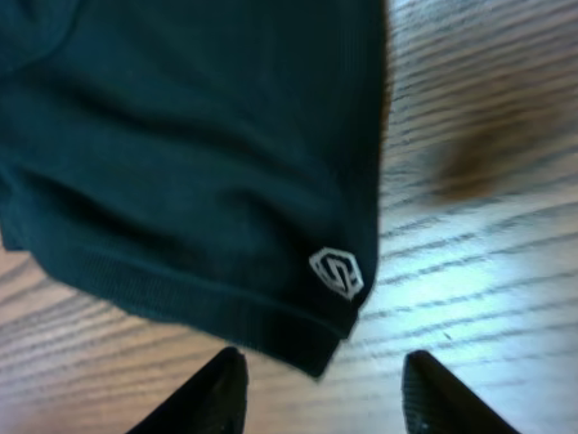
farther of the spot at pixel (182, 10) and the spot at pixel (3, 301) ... The spot at pixel (3, 301)
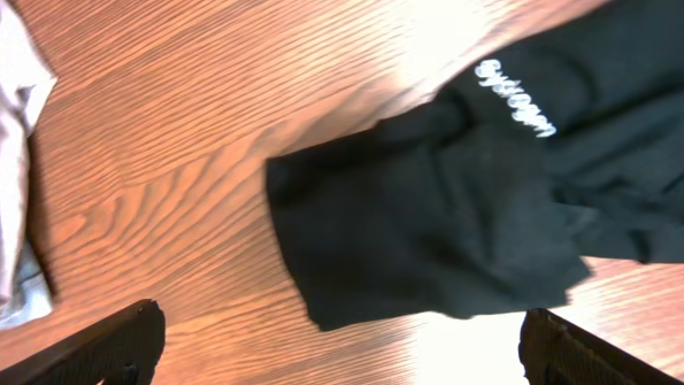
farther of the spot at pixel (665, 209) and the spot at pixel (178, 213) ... The spot at pixel (178, 213)
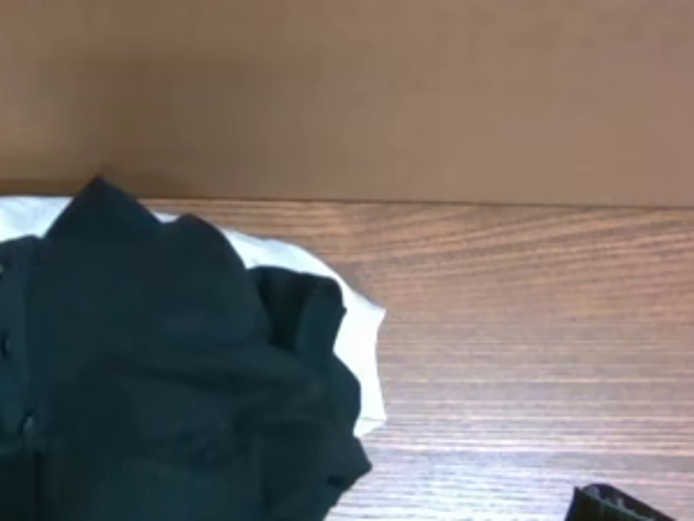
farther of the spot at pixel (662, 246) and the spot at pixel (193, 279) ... The spot at pixel (662, 246)
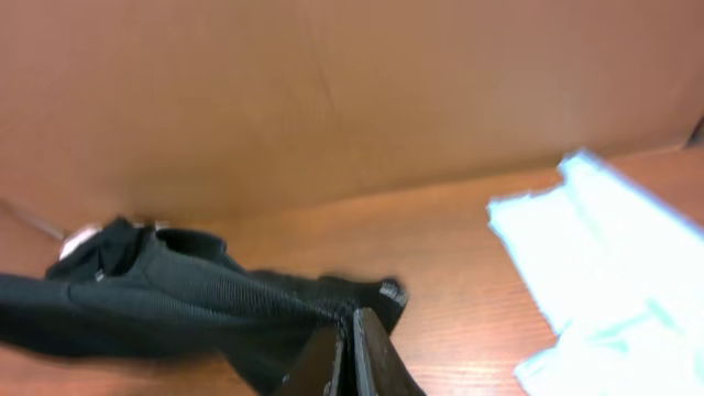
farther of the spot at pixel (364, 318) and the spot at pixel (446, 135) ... The spot at pixel (446, 135)
